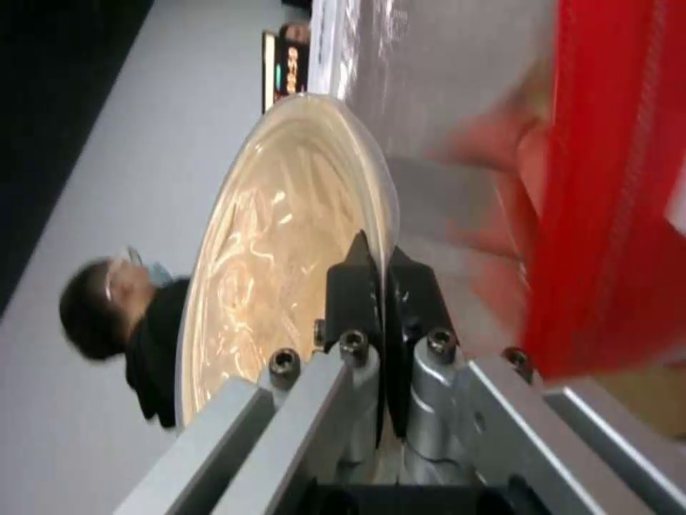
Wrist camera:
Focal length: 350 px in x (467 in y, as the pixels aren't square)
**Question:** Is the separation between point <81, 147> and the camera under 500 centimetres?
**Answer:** Yes.

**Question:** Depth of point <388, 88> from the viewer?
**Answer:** 39.9 centimetres.

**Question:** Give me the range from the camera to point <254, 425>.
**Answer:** 8.1 centimetres.

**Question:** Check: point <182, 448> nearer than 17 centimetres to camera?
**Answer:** Yes.

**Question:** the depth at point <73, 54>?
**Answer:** 319.7 centimetres.

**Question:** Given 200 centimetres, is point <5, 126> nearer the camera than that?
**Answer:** No.

